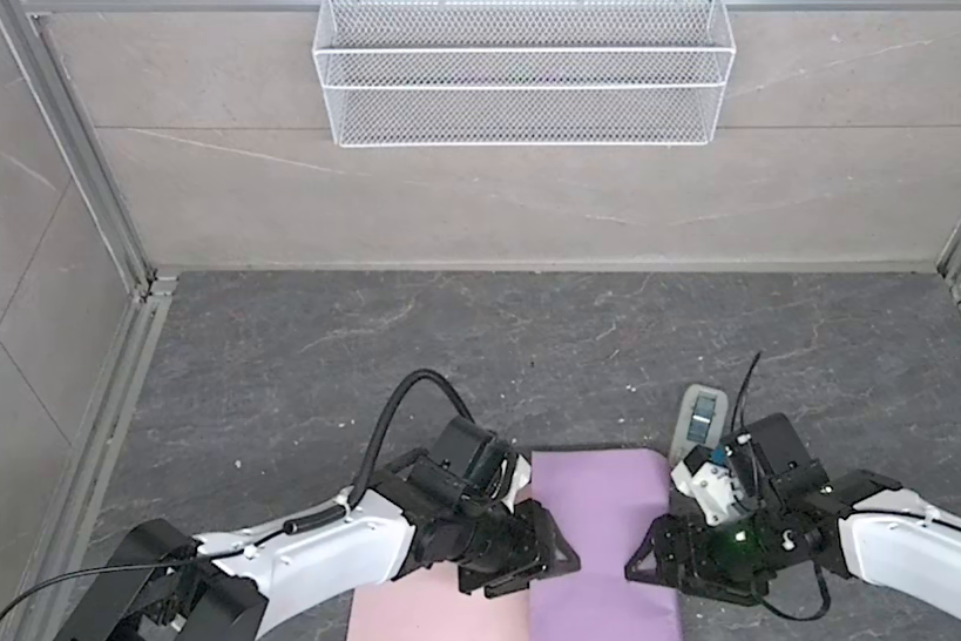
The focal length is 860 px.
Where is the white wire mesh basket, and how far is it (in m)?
(384, 82), 0.952 m
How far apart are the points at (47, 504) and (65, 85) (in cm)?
50.6
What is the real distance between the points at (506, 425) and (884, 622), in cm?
47.3
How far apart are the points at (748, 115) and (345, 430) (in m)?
0.636
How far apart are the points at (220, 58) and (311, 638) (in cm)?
66.8
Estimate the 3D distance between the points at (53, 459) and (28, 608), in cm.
19.0
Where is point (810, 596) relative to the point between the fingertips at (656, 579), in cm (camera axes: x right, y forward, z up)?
10.8, -14.2, 2.4
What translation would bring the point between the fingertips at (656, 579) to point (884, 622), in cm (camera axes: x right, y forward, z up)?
24.5, 2.5, -5.3
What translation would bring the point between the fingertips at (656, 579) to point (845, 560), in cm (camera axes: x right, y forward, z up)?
10.4, -23.0, 7.8
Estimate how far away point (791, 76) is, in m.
1.035
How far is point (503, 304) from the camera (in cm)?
119.4
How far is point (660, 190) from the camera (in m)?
1.166
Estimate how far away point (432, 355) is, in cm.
113.7
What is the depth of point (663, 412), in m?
1.070
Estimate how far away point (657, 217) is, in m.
1.201
